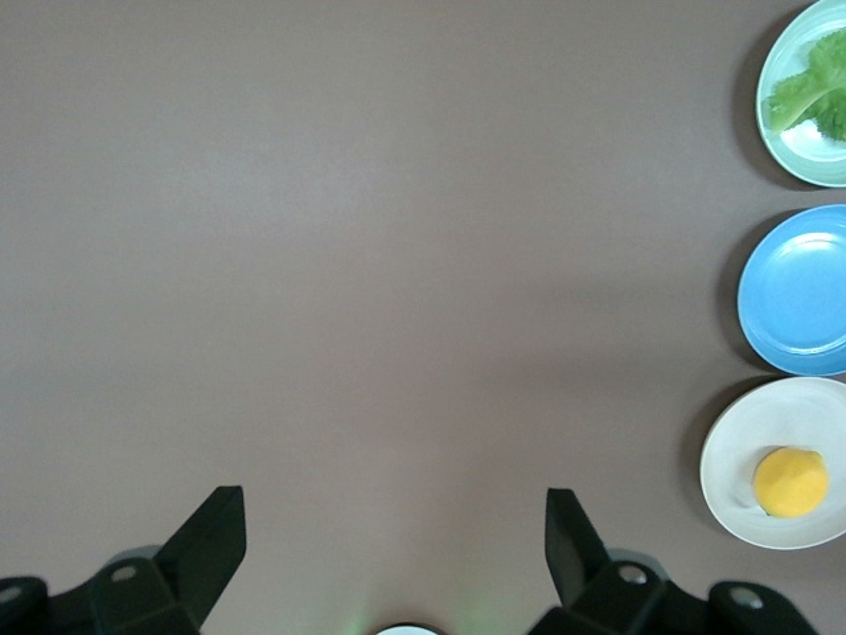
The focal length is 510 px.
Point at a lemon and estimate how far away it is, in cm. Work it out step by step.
Location: (791, 480)
Endpoints: (791, 447), (791, 517)
Size in the image = 517 - 447 = 70 px
Real size ≈ 8.1 cm
Depth = focal length × real size / size in the image = 510 × 8.1 / 70 = 59.0 cm
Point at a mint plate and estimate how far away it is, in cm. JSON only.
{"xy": [791, 152], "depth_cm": 56.6}
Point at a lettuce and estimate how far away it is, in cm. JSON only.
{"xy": [820, 93], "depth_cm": 54.7}
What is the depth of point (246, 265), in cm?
61.7
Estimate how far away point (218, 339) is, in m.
0.635
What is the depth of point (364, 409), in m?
0.645
